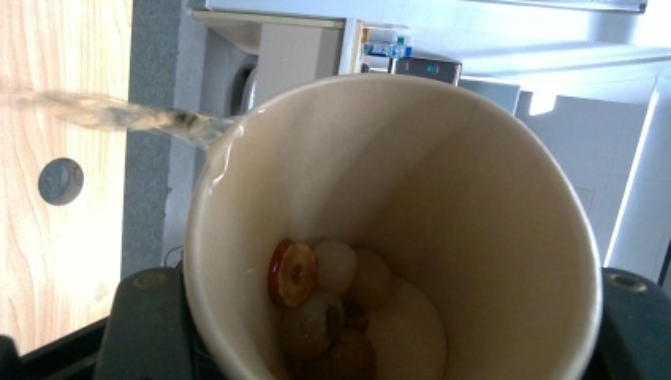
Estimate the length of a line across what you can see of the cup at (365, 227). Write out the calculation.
True span ≈ 7.9 cm
Edge pixels: (189, 227), (591, 227)
Apparent span = 591 - 189 = 402 px
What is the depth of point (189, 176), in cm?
162.6
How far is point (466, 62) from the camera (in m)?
1.678
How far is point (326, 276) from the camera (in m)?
0.121
